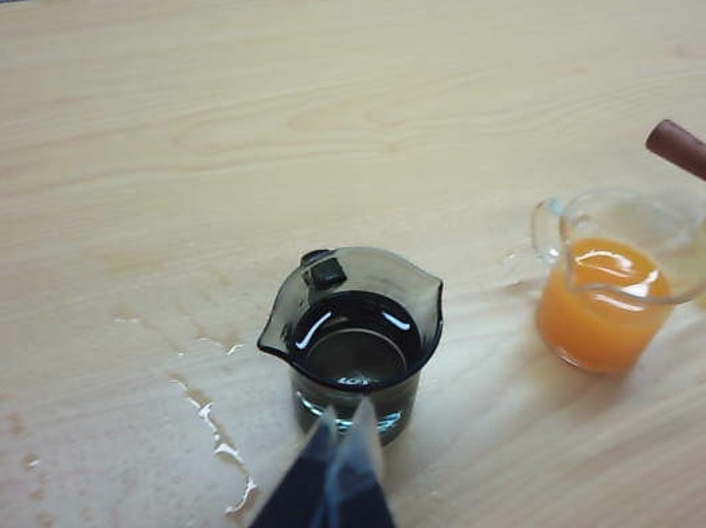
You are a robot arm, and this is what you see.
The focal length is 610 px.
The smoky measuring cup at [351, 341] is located 143 mm from the end effector's fingertips.
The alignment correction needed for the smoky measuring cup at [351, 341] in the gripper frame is 9 mm to the left and 81 mm down.
